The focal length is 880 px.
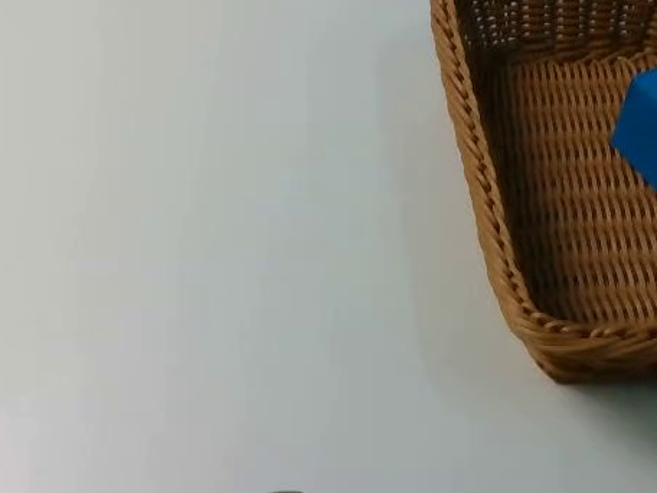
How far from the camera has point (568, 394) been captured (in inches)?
17.68

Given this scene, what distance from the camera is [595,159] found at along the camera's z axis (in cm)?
54.8

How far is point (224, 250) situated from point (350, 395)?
122 millimetres

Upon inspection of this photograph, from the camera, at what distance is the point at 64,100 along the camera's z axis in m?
0.602

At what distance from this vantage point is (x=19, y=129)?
584 mm

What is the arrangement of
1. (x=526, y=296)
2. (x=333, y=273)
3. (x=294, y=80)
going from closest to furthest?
(x=526, y=296), (x=333, y=273), (x=294, y=80)

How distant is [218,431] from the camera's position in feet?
1.445

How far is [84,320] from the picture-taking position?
1.594 feet

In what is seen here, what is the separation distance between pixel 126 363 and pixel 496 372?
19.5 cm

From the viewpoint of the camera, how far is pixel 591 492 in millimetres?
415

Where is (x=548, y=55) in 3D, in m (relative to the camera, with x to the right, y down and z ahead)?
(0.149, -0.129, 0.606)

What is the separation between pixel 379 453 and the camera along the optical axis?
430 mm

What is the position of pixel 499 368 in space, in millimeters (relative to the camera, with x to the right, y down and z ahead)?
(90, 64, 460)

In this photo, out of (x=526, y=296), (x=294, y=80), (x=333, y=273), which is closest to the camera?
(x=526, y=296)

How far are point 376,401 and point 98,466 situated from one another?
0.141 meters

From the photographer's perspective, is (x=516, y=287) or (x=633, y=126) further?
(x=633, y=126)

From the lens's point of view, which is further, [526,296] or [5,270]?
[5,270]

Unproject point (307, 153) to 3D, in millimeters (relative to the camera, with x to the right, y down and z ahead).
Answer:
(-13, -59, 566)

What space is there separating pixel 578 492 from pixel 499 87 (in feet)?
0.934

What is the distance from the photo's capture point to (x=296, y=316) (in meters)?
0.485

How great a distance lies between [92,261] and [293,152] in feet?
0.468

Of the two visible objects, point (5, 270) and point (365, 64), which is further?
point (365, 64)

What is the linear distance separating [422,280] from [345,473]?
0.414 feet
